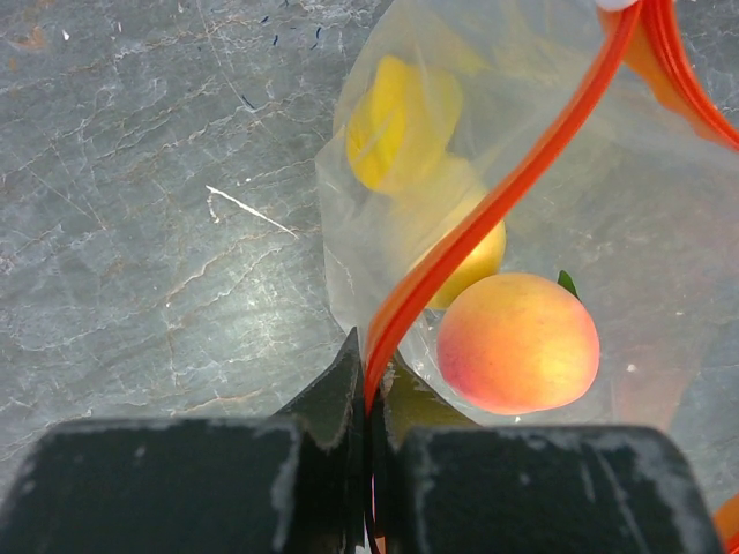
distance the point at x=449, y=77 to the point at x=174, y=406 (mm) = 299
the point at x=519, y=532 camera depth (mm) = 29
the point at x=256, y=114 camera distance (mm) = 293
distance from camera to the point at x=156, y=274 (mm) = 307
range the point at x=575, y=263 to the point at x=256, y=114 (mm) = 247
range to the point at x=575, y=263 (mm) = 330
sensor-to-point at x=449, y=77 distance (mm) = 295
